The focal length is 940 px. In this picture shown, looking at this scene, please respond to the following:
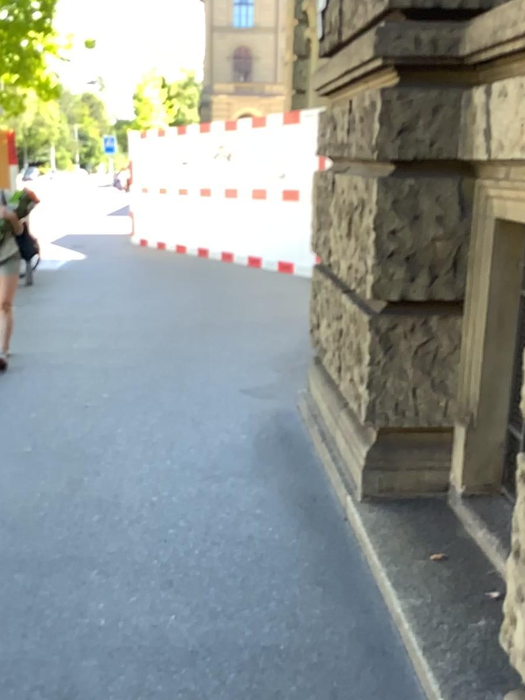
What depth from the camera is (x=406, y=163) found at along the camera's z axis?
3.48 meters

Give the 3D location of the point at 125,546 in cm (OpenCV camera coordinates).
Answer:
(-52, 75, 352)

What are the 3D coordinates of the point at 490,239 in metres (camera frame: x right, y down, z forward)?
(0.82, -0.39, 3.40)

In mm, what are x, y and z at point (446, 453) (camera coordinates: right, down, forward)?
(732, 410, 3734)

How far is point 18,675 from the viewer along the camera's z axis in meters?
2.60

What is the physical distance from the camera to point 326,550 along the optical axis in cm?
346

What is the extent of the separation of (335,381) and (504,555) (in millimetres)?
1638

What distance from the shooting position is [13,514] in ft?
12.7

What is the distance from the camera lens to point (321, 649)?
2741mm

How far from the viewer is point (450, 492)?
3599 mm

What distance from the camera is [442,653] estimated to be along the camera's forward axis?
8.43 feet

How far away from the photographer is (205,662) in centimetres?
268

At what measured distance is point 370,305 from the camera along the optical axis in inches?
142
